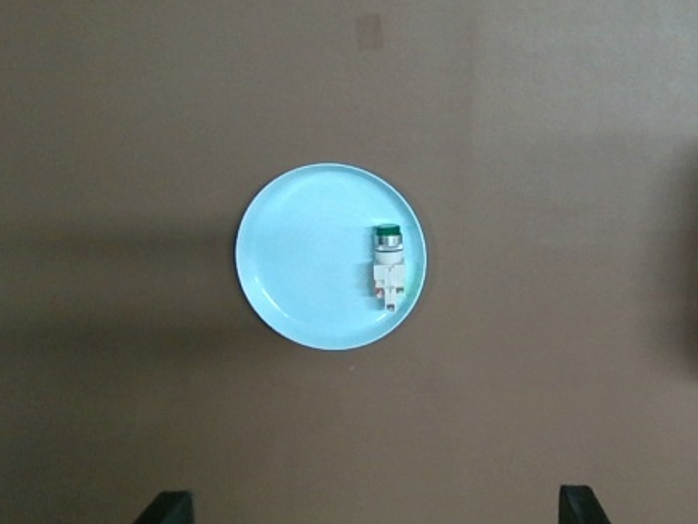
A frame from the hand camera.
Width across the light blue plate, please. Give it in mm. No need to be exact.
approximately 184 millimetres
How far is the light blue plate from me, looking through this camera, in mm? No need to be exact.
approximately 608 millimetres
